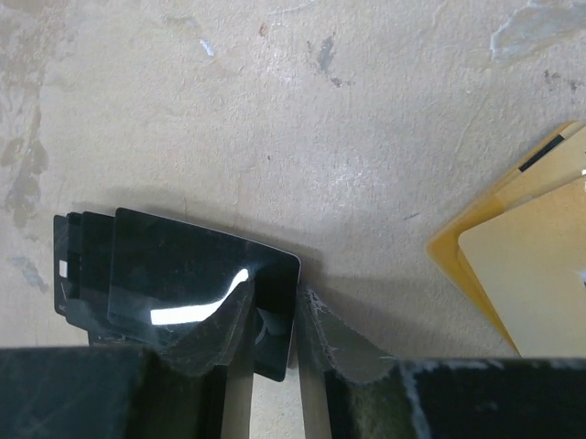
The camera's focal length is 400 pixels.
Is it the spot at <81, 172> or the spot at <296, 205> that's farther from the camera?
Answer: The spot at <81, 172>.
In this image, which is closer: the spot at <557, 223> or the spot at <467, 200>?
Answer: The spot at <557, 223>.
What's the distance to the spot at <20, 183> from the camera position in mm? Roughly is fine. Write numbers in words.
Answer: Two hundred thirty-one millimetres.
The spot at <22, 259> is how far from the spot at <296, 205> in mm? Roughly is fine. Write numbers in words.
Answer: One hundred ninety-three millimetres.
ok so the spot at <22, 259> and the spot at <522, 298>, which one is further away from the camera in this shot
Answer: The spot at <22, 259>.
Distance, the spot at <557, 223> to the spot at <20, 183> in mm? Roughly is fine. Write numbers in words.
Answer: Two hundred sixty-five millimetres.
